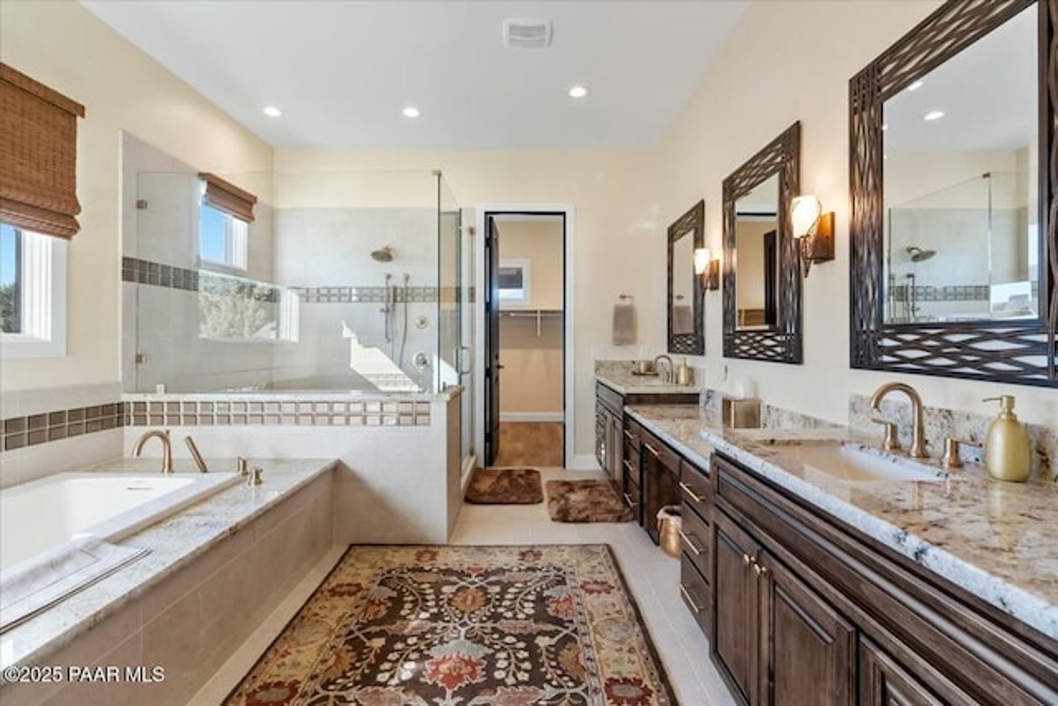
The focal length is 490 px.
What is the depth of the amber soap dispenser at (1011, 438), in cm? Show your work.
Edge pixels: (1008, 394), (1007, 481)
Physical span ~ 20.3 cm
Apparent span = sqrt((1008 - 1007)**2 + (481 - 394)**2) = 87 px
Distance from the camera = focal length * physical span / apparent span = 490 * 20.3 / 87 = 114.3 cm
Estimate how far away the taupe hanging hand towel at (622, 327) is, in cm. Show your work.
Edge pixels: (624, 303), (623, 346)
Physical span ~ 39.1 cm
Apparent span = sqrt((624 - 623)**2 + (346 - 303)**2) = 43 px
Distance from the camera = focal length * physical span / apparent span = 490 * 39.1 / 43 = 445.6 cm
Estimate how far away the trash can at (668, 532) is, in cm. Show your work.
Edge pixels: (669, 505), (669, 556)
Physical span ~ 27.5 cm
Apparent span = 556 - 505 = 51 px
Distance from the camera = focal length * physical span / apparent span = 490 * 27.5 / 51 = 264.2 cm
